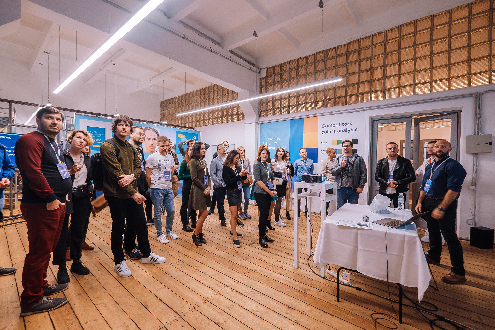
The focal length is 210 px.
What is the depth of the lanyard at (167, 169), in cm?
344.0
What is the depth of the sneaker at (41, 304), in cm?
188.0
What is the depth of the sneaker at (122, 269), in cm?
250.7
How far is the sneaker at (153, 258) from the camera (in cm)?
280.3
